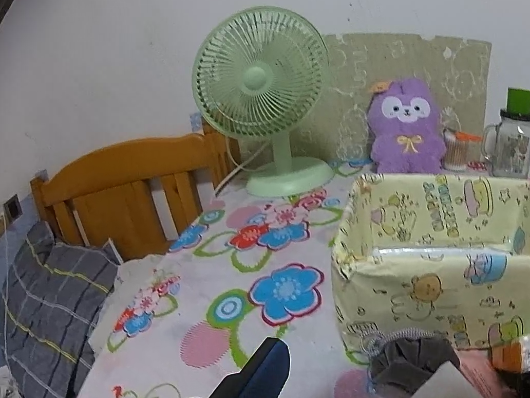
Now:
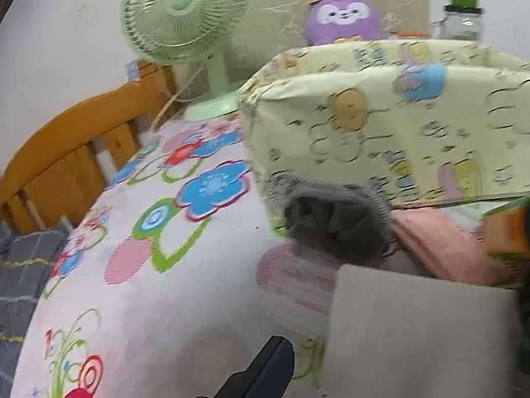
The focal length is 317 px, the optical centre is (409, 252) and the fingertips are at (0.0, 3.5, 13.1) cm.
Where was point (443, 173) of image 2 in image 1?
[492, 330]
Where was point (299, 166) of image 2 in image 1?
[379, 320]
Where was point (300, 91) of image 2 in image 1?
[390, 271]
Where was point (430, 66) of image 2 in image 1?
[495, 254]
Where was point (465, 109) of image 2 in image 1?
[517, 288]
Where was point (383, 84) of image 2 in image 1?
[457, 272]
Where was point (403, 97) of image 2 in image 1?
[471, 281]
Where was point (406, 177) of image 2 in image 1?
[462, 332]
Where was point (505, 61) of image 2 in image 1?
out of view
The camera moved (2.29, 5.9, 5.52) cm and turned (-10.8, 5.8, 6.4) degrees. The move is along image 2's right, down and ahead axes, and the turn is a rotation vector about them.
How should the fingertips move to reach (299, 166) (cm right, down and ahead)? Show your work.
In image 1: (379, 320)
Lens distortion: too large to triangulate
Depth by eye ≈ 16.9 cm
Right of the camera ≈ -6.3 cm
Down from the camera ≈ -4.9 cm
Offset = (right, down, depth) - fingertips = (-6.3, -4.9, 16.9) - (0.0, 3.5, 13.1) = (-6.3, -8.4, 3.8) cm
Between the fingers? no
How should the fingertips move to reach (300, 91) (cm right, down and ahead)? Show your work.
In image 1: (390, 271)
Lens distortion: too large to triangulate
Depth by eye ≈ 13.9 cm
Right of the camera ≈ -5.5 cm
Down from the camera ≈ -8.2 cm
Offset = (right, down, depth) - fingertips = (-5.5, -8.2, 13.9) - (0.0, 3.5, 13.1) = (-5.5, -11.7, 0.8) cm
Between the fingers? no
